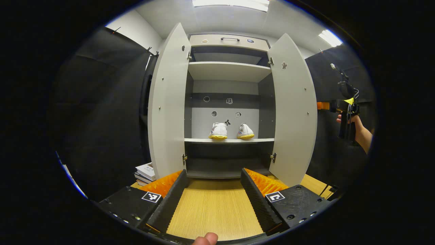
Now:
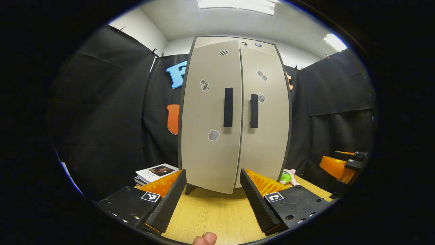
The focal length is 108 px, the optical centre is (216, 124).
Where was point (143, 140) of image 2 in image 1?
[141, 137]
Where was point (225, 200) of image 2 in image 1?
[224, 190]
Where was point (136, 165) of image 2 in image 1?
[136, 162]
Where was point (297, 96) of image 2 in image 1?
hidden
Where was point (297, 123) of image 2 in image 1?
hidden
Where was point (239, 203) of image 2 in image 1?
[238, 194]
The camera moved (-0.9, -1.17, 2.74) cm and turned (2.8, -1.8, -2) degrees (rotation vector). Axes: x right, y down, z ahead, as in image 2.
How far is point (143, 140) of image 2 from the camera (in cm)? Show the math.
In image 1: (141, 137)
Lens distortion: too large to triangulate
Depth ≈ 87.8 cm
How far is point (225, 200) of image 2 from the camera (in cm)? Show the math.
In image 1: (224, 190)
Lens distortion: too large to triangulate
Depth ≈ 47.7 cm
